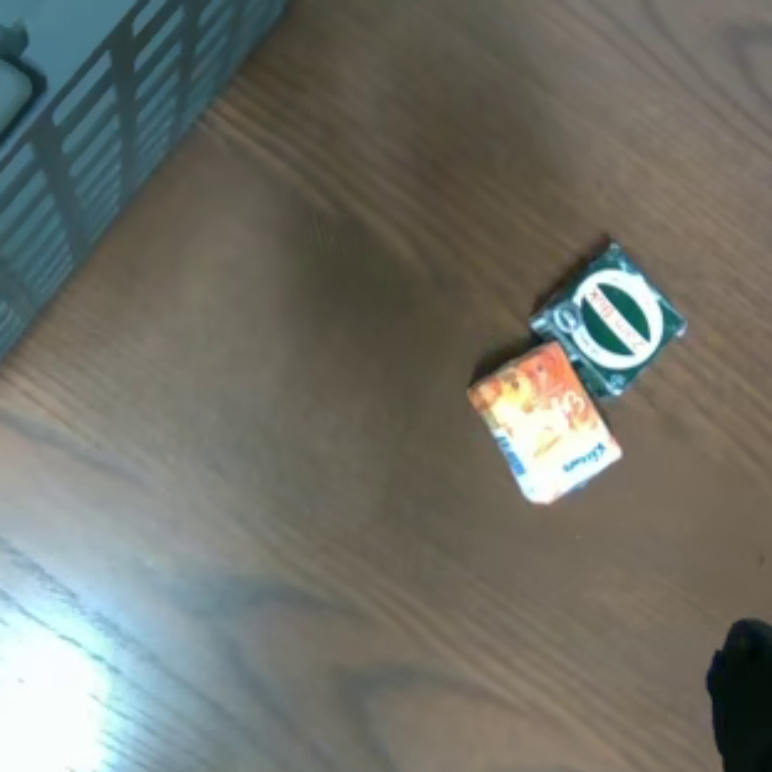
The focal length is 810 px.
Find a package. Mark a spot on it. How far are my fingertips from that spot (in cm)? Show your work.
Where the fingertips would meet: at (308, 668), depth ≈ 9.5 cm
Package: at (534, 405), depth ≈ 42.8 cm
Ahead = object depth − fingertip depth = 42.8 − 9.5 = 33.3 cm
Right of the fingertips ≈ 11.7 cm
Down from the fingertips ≈ -2.2 cm
Straight-line distance = √(ahead² + right² + down²) = √(33.3² + 11.7² + (-2.2)²) = 35.4 cm
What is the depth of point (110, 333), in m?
0.430
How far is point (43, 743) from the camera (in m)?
0.401
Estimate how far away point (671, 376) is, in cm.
47.7
